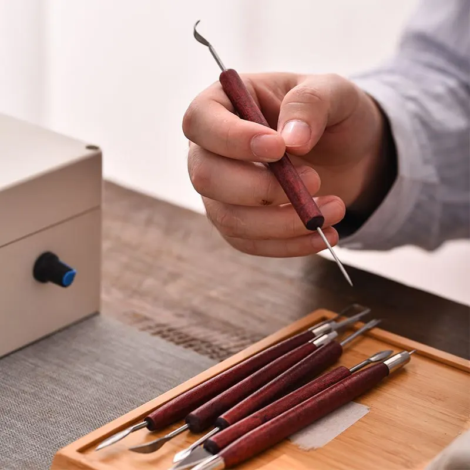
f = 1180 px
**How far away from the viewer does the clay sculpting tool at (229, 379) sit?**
0.57 meters or so.

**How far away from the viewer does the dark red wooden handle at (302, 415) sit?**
0.54 meters or so.

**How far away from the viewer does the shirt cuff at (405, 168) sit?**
0.81 meters or so.

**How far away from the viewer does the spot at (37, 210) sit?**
0.64 meters or so.

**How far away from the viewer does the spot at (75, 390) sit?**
0.61 meters or so.

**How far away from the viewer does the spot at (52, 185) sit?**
0.65 meters or so.

